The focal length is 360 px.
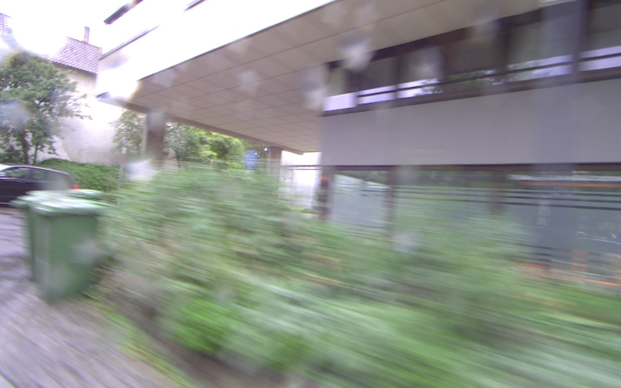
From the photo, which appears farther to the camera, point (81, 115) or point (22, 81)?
point (81, 115)

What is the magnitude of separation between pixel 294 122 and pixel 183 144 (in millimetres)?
11445

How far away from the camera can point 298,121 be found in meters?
18.4

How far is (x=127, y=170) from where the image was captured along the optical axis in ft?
83.0

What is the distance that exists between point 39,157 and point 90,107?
4.77 meters

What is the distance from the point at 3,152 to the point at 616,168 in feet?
95.5

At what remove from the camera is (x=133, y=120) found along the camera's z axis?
27339 millimetres

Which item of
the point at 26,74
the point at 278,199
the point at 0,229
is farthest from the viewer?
the point at 26,74

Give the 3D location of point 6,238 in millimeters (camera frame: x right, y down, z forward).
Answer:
(-5818, 827, 6741)

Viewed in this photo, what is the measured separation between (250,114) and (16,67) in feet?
43.9

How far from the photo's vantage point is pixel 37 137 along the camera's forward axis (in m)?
18.8

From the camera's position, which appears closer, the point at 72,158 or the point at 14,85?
the point at 14,85

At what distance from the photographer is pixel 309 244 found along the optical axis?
138 inches

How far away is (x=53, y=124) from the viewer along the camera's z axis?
19516 mm

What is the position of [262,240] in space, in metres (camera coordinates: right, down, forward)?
(-0.51, 0.47, 3.74)

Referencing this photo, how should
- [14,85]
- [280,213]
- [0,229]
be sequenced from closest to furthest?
[280,213] → [0,229] → [14,85]

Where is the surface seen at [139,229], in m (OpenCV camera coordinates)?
(-1.97, 0.40, 4.06)

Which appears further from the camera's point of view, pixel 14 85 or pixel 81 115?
pixel 81 115

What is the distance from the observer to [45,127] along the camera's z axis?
751 inches

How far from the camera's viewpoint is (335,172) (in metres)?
10.6

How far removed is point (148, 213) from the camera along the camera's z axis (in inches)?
150

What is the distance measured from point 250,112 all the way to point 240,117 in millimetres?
1557

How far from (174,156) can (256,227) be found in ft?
94.4
